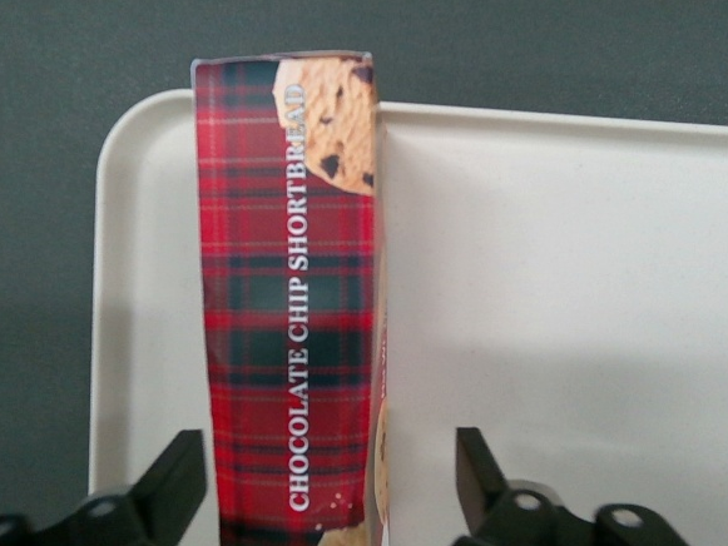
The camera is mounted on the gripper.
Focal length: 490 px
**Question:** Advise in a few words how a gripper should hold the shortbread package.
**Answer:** Gently, by its narrow sides

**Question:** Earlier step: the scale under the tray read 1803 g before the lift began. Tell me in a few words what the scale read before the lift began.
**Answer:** 1803 g

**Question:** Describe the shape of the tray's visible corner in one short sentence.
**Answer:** The tray's corner is rounded.

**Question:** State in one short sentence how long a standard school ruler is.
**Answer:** A standard school ruler is about 30 centimeters long.

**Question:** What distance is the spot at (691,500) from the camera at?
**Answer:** 19.4 cm

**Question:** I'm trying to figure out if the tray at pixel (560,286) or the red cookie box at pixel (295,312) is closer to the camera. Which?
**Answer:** The red cookie box

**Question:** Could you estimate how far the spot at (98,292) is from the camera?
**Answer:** 18.5 cm

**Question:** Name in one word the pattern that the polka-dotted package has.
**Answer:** Plaid

